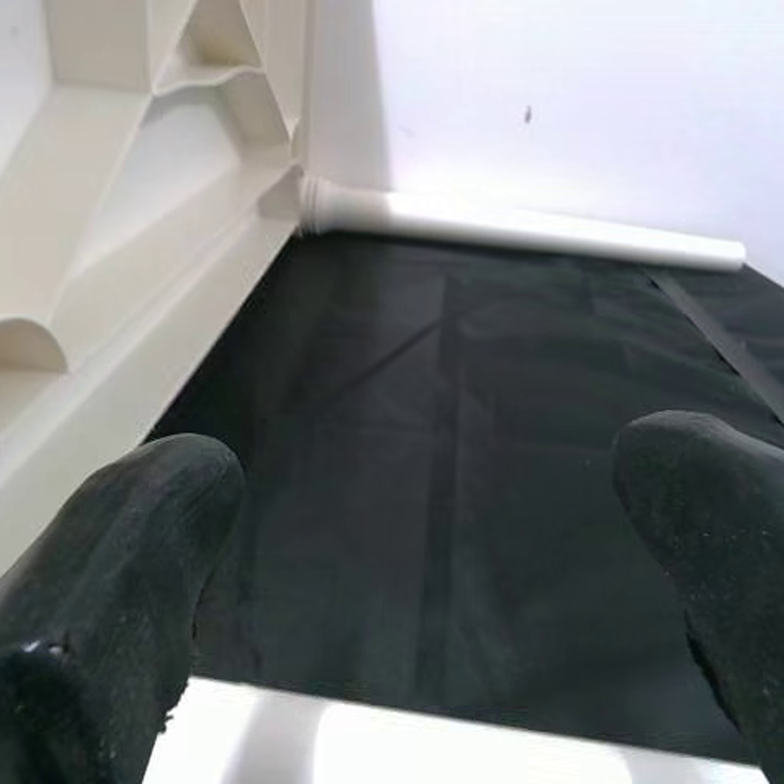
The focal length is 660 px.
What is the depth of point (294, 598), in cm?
24.8
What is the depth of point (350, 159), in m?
0.582
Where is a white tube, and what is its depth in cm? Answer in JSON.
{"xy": [332, 204], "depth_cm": 61.3}
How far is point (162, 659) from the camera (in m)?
0.071
